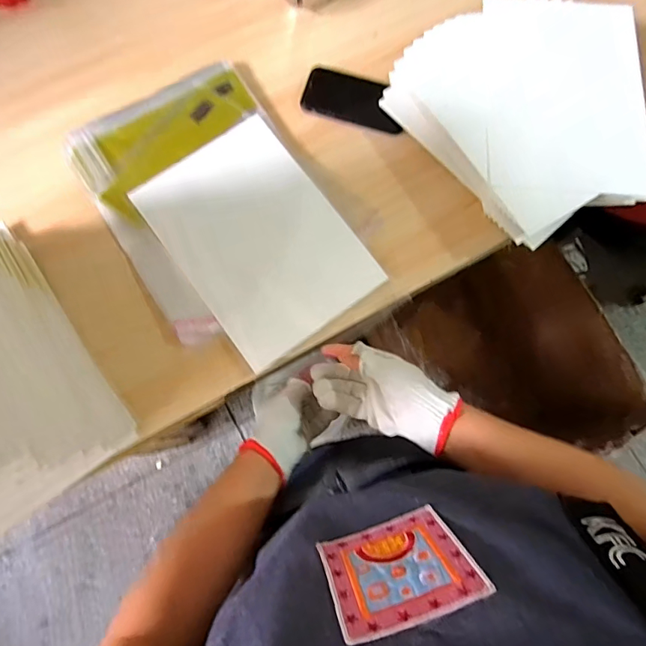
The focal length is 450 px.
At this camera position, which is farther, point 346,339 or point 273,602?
point 346,339

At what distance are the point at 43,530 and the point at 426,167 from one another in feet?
4.363

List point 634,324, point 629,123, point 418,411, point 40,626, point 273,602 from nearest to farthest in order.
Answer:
point 273,602
point 418,411
point 629,123
point 40,626
point 634,324

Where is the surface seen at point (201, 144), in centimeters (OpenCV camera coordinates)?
(-16.4, -24.0, 60.7)

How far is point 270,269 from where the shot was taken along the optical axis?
600 mm

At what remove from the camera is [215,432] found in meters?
1.312

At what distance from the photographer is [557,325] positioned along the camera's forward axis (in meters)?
1.089

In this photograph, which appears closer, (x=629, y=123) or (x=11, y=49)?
(x=629, y=123)

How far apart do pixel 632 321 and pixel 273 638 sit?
1.573m

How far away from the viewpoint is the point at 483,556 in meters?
0.254

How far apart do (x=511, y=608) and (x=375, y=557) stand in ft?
0.260

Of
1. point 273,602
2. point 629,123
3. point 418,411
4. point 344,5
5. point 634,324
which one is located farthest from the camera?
point 634,324

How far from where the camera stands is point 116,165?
1.964 ft

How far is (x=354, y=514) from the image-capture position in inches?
12.70

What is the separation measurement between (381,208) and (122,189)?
345mm

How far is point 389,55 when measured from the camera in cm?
65.3

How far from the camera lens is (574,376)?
1079 mm

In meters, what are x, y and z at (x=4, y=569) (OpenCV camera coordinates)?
(-0.854, 0.661, 1.213)

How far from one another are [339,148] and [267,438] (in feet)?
1.315

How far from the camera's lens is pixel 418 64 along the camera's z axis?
60.1cm

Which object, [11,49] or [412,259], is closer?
[412,259]

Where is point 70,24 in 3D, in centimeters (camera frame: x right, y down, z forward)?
(-39.0, -46.1, 69.8)

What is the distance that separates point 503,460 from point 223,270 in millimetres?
396
